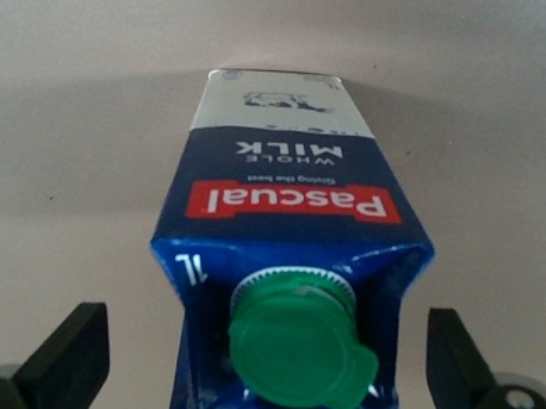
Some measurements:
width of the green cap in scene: 1.2 inches.
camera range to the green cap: 5.0 inches.
